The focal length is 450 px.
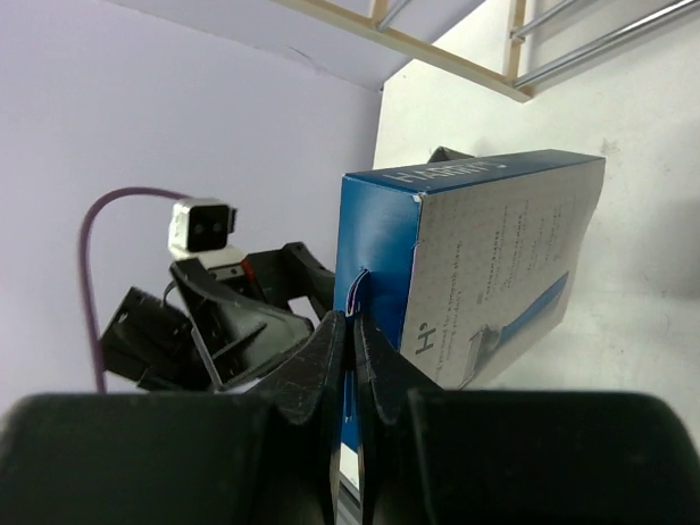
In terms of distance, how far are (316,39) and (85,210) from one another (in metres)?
0.458

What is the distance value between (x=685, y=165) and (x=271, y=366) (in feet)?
1.075

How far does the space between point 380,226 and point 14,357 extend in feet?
2.303

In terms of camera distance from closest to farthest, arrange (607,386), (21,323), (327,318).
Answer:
1. (327,318)
2. (607,386)
3. (21,323)

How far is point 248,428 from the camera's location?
39mm

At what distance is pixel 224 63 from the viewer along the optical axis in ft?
2.512

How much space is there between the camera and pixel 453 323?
168 mm

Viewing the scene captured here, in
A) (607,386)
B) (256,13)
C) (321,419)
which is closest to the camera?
(321,419)

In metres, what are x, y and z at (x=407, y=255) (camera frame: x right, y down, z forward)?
(0.018, -0.002, 0.138)

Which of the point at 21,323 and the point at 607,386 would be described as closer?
the point at 607,386

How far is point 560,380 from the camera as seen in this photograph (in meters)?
0.387

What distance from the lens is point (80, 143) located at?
0.672 metres

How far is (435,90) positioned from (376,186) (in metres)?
0.588

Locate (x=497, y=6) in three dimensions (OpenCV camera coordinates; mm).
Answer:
(188, -327, 561)

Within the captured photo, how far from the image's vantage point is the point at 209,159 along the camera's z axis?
751 millimetres

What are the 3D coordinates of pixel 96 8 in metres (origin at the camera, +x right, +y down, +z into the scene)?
(-0.396, -0.396, 0.685)

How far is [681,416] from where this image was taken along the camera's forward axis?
11.68 inches

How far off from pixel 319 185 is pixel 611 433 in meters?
0.819

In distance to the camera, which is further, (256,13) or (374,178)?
(256,13)

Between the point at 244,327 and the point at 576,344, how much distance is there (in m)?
0.276

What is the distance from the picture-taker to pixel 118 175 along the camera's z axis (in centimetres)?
69.3

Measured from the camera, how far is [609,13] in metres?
0.400

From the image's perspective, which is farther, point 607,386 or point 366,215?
point 607,386
